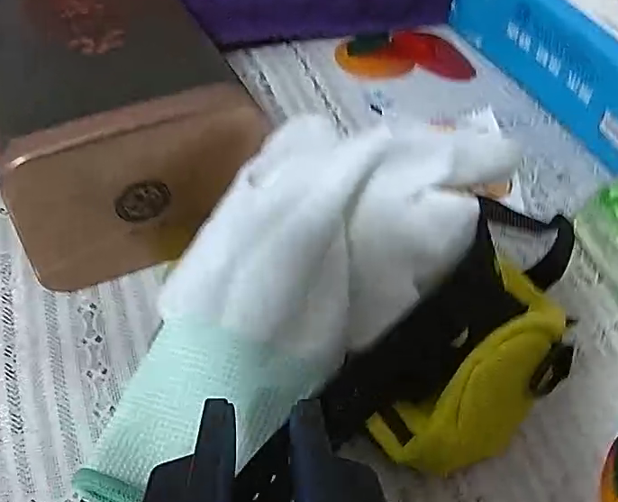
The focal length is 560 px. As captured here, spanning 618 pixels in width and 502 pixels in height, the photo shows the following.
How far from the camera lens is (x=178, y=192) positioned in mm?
169

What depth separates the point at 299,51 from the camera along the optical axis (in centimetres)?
28.1

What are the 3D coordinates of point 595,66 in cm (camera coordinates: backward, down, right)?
(-23.9, -9.2, 14.3)

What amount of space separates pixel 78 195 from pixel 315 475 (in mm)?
106

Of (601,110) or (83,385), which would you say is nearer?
(83,385)

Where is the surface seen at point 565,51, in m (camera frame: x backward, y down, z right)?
(-0.252, -0.103, 0.134)

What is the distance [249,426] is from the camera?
0.454 feet

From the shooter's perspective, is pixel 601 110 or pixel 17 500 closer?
pixel 17 500

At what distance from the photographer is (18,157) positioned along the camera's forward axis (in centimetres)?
13.3

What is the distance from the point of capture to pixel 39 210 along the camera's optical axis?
5.72 inches

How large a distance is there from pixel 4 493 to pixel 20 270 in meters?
0.08

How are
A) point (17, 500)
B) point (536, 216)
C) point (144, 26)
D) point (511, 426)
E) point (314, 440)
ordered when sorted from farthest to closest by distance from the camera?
point (536, 216) > point (144, 26) > point (511, 426) > point (17, 500) > point (314, 440)

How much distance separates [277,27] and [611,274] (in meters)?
0.20

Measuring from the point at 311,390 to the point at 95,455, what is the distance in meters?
0.06

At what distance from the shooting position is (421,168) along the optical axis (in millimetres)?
159

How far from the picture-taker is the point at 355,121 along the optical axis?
251mm

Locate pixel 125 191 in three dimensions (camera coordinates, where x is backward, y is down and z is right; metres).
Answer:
(-0.157, -0.018, -0.054)

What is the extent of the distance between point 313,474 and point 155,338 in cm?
9.7

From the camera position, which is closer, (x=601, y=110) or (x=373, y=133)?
(x=373, y=133)

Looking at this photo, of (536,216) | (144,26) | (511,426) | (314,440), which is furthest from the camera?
(536,216)

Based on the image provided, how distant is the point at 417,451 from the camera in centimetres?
14.0

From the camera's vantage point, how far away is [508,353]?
0.14 metres

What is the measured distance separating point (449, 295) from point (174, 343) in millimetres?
77
